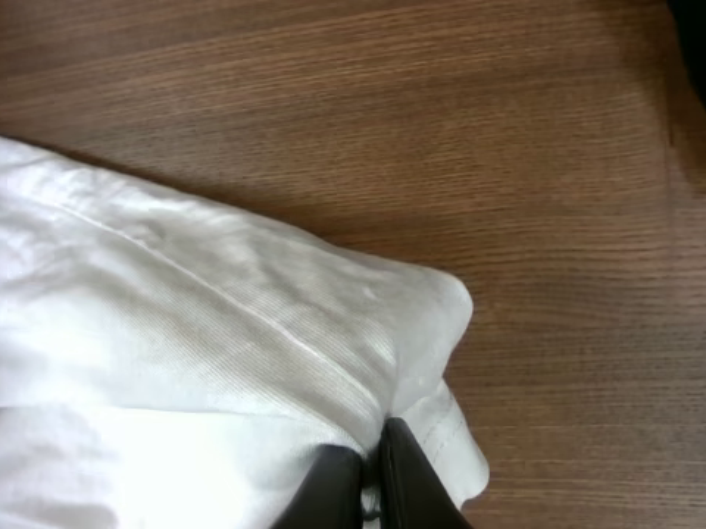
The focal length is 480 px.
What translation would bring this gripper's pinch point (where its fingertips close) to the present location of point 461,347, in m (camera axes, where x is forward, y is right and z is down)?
(0.113, 0.043, 0.002)

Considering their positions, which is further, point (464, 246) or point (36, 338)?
point (36, 338)

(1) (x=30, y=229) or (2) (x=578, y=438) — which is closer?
(2) (x=578, y=438)

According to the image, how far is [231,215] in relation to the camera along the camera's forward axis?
0.703 feet

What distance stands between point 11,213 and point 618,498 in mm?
308

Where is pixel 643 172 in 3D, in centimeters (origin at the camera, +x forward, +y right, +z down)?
(19.3, 12.2, -3.9)

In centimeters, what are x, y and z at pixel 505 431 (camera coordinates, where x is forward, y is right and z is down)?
(20.4, 6.6, 7.3)

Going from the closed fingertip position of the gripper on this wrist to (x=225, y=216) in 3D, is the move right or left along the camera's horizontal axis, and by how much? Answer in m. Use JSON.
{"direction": "left", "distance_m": 0.061}

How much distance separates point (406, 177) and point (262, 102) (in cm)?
7.7

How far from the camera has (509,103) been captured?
20.3 centimetres

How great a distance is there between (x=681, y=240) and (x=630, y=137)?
0.048 metres

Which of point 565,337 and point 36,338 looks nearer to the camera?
point 565,337

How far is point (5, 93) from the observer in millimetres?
252

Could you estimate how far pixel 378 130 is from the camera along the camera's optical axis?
214 millimetres

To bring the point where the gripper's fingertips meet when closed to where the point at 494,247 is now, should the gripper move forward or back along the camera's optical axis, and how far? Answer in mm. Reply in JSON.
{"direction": "forward", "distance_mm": 110}

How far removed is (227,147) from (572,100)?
0.514ft

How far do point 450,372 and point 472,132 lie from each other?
10.6cm

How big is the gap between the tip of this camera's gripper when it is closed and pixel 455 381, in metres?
0.122

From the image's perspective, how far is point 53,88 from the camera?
0.808ft

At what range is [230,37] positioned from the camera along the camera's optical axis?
8.97 inches

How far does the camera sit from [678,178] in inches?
7.48

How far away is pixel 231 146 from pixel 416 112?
0.289 feet

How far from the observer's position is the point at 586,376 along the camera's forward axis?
0.197 metres

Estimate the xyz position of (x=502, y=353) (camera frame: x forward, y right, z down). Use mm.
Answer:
(204, 65, 39)

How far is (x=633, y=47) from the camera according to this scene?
193mm
